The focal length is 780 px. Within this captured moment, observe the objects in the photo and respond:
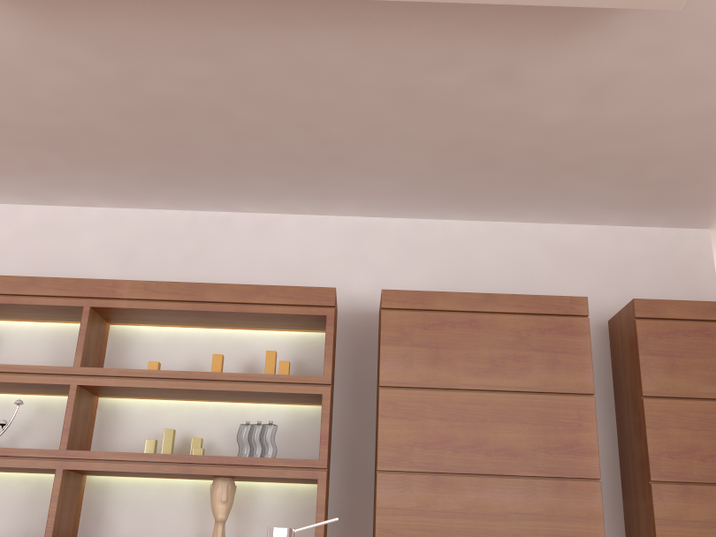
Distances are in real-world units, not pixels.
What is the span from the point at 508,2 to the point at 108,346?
8.01 feet

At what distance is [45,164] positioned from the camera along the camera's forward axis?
351 centimetres

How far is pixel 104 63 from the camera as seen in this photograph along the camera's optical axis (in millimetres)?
2732

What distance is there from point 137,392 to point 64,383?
303mm

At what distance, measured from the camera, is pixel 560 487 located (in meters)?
3.16

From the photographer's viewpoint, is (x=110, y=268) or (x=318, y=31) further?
(x=110, y=268)

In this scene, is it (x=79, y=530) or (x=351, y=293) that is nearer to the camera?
(x=79, y=530)

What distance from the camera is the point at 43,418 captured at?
3.54 metres

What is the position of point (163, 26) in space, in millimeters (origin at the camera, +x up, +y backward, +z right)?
(786, -2523, -631)

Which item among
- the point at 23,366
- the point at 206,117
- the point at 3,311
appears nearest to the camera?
the point at 206,117

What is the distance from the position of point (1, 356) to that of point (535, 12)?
2.78 m

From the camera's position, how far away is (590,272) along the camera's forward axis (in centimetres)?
386

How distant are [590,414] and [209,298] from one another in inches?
66.1

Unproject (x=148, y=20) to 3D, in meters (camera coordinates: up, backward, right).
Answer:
(0.80, -2.50, -0.68)

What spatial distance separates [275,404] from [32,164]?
1.54 metres

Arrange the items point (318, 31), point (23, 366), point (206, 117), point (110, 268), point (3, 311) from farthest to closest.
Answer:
point (110, 268), point (3, 311), point (23, 366), point (206, 117), point (318, 31)

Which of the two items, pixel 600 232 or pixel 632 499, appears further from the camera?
pixel 600 232

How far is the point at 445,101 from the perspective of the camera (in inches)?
114

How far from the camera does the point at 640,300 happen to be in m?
3.42

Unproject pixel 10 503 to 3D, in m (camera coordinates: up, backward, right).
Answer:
(-1.02, -3.42, -1.50)

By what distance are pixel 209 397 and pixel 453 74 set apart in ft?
5.77

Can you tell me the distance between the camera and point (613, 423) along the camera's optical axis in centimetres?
362

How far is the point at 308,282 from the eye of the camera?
3832 millimetres
